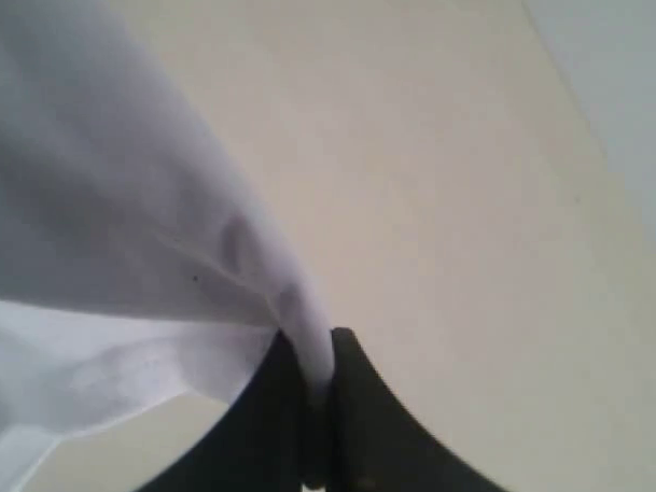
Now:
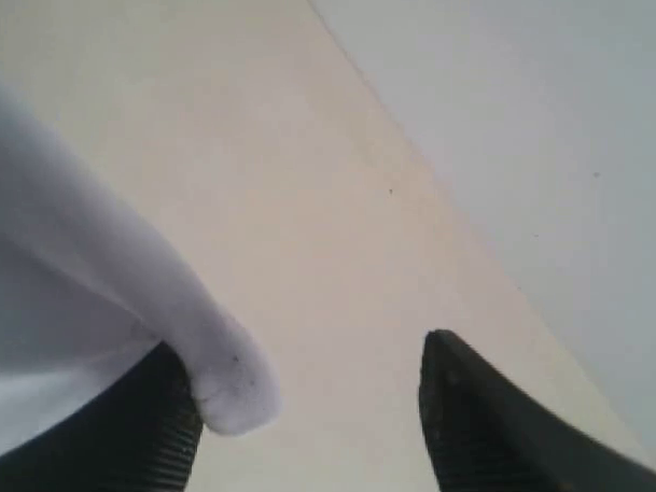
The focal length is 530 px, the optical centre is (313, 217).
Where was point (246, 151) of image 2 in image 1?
[447, 142]
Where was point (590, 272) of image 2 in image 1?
out of view
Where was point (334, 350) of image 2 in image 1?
[498, 328]
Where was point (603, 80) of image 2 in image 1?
out of view
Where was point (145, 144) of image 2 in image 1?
[371, 129]
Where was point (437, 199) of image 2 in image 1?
[622, 211]
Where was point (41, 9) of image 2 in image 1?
[312, 15]
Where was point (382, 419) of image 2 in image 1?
[534, 399]
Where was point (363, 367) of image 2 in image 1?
[523, 350]
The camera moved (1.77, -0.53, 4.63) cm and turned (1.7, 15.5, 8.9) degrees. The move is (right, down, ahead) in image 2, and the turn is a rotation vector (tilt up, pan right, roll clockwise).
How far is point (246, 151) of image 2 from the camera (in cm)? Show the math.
In image 1: (447, 142)
Lens distortion: small
With the camera's turn undone = (447, 142) rotated by (-1.7, -15.5, -8.9) degrees = (290, 152)
Shift in x = 290 − 246 = 44 px
Pixels from centre = 290 − 313 = -23 px
Depth = (focal length × move right − pixels from centre × move ahead) ÷ shift = (530 × 1.77 − (-23) × 4.63) ÷ 44 = (938.1 − (-106.49)) ÷ 44 = 1044.59 ÷ 44 = 23.7 cm
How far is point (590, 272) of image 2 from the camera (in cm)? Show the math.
In image 1: out of view, so can't triangulate
Depth ≈ 30.7 cm
